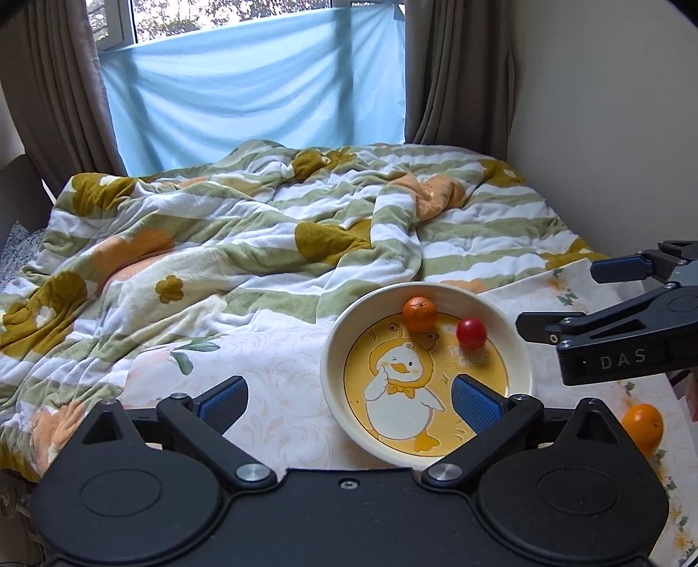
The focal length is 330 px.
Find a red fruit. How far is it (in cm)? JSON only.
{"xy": [471, 333], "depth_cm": 29.8}
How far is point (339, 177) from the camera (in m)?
0.929
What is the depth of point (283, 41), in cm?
95.0
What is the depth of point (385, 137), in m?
1.343
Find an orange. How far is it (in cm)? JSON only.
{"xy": [420, 312], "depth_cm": 31.2}
